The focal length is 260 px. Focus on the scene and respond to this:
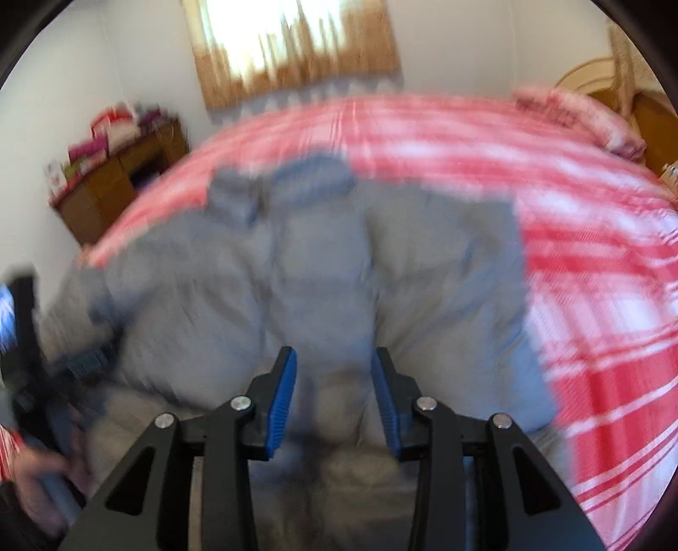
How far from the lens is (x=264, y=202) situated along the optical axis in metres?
0.263

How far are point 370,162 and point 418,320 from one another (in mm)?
293

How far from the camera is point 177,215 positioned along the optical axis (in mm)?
286

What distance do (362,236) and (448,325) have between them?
0.092 meters

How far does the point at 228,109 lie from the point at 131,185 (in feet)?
3.180

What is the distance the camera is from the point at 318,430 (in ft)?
0.343

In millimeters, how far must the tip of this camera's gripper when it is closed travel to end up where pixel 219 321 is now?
79

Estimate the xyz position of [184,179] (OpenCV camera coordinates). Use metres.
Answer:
(-0.346, -0.256, 0.498)

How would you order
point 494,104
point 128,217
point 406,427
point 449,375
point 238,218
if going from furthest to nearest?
point 494,104 > point 128,217 > point 238,218 > point 449,375 > point 406,427

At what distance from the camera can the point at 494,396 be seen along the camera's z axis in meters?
0.096

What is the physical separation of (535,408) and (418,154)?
372mm

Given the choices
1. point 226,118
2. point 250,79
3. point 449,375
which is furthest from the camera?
point 226,118

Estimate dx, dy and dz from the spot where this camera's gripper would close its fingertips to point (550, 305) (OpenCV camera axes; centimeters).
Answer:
(16.2, -2.4, 1.1)

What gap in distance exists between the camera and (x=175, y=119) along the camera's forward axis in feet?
4.942

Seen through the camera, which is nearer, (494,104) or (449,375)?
(449,375)

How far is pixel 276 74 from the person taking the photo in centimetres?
134.1

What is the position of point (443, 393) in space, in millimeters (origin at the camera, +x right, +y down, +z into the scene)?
(50, 47, 101)

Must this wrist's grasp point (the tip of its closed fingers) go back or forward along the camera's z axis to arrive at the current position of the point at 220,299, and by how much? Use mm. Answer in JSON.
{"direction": "forward", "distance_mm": 40}

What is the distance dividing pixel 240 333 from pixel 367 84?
1988mm

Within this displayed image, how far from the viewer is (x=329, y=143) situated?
437mm

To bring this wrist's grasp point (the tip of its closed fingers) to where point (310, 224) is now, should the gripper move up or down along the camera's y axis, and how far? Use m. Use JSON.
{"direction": "up", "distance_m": 0.088}

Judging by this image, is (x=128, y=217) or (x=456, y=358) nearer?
(x=456, y=358)

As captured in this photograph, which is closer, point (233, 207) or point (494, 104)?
point (233, 207)

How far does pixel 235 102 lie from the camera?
1.492 meters

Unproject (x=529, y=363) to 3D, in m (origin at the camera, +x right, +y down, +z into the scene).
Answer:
(0.111, 0.042, 0.108)

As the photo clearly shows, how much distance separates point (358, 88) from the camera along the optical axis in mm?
1451

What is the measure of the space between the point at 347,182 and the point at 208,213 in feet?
0.535
